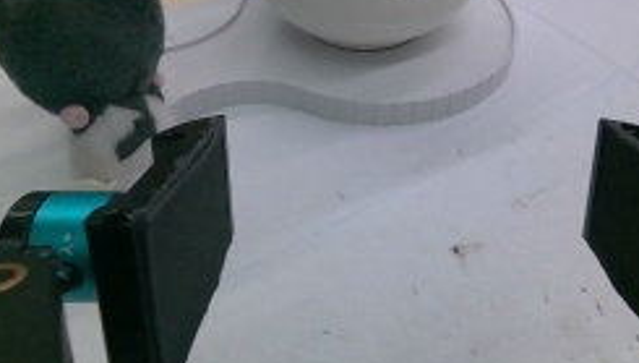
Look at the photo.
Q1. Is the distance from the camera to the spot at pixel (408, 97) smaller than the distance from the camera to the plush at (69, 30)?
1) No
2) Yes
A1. 1)

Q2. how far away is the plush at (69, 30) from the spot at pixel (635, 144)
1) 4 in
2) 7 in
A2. 2)

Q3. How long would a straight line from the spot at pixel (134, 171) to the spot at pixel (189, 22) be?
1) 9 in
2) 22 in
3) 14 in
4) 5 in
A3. 4)

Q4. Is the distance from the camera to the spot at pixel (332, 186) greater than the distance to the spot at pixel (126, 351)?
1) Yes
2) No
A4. 1)

